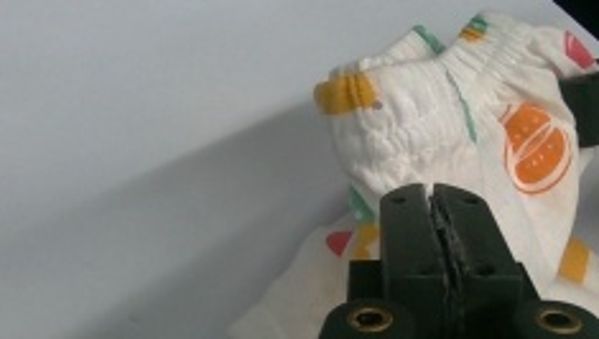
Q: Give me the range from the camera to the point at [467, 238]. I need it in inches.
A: ~3.4 inches.
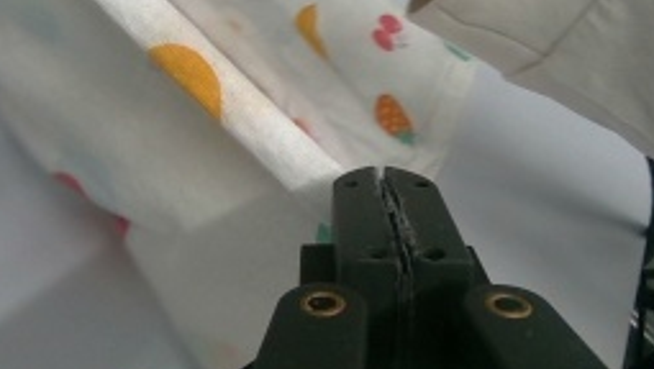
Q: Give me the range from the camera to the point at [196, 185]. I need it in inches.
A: ~5.5 inches.
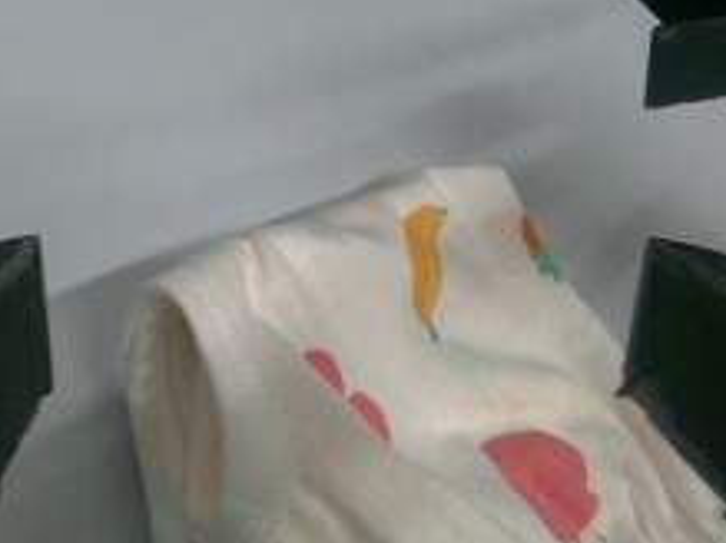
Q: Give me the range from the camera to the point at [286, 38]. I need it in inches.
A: ~10.0 inches.
